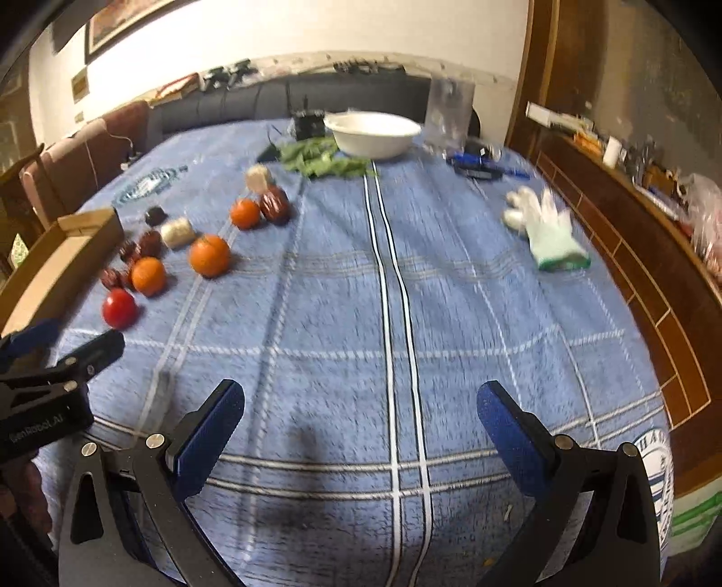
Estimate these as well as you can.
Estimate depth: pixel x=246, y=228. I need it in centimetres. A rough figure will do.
25
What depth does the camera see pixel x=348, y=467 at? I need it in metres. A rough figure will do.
0.12
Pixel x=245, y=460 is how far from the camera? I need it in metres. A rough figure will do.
0.12
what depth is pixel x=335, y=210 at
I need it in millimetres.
272
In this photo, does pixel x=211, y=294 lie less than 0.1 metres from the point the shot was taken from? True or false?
false
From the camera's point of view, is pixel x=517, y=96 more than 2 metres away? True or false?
false
